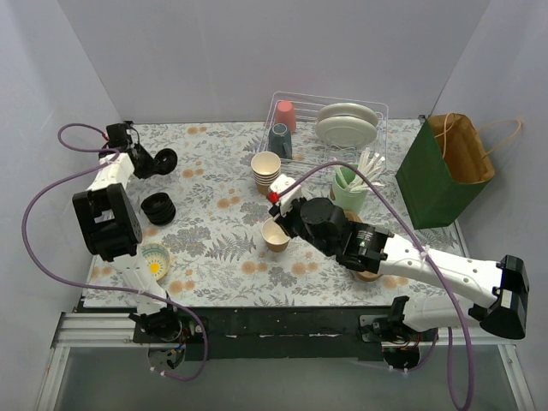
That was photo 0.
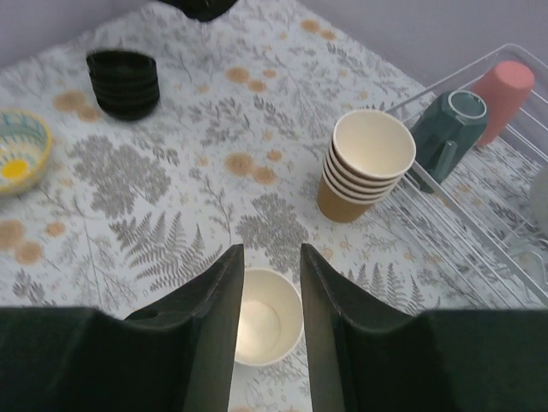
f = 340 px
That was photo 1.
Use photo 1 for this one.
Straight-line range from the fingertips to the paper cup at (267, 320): 26.7cm.
